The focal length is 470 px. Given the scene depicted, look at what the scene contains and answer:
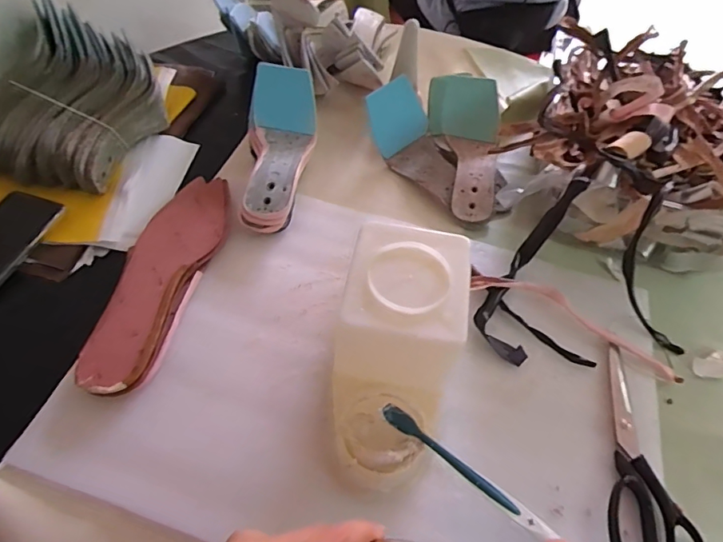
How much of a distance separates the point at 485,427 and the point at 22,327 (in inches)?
18.51

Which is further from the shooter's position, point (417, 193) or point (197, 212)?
point (417, 193)

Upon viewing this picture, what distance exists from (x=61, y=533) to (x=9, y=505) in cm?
4.5

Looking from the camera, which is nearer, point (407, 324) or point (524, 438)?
point (407, 324)

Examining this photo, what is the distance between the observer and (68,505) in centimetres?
36.4

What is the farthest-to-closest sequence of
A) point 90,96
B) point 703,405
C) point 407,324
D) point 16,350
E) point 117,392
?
point 90,96 > point 16,350 > point 703,405 > point 117,392 > point 407,324

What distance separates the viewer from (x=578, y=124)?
1.738 feet

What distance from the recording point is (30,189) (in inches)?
20.73

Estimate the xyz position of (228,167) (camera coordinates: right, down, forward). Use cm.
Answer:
(-17.1, -13.3, 60.3)

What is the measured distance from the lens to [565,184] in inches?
18.87

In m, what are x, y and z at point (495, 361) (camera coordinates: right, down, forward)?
(0.128, 0.086, 0.445)

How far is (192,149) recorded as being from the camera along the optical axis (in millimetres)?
618

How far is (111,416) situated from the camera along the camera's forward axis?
0.396 m

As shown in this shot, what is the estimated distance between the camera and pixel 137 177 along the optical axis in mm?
572

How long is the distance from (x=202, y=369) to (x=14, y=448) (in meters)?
0.151

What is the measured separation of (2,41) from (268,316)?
19.58 inches

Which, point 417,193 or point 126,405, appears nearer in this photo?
point 126,405

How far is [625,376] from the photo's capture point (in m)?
0.446

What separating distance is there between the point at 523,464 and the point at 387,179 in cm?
37.3

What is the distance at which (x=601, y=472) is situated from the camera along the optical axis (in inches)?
15.41

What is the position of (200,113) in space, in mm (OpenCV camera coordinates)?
(-232, -228, 679)

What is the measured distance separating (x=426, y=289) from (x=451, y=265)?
1.32 inches

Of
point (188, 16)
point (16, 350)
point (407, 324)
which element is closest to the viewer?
point (407, 324)
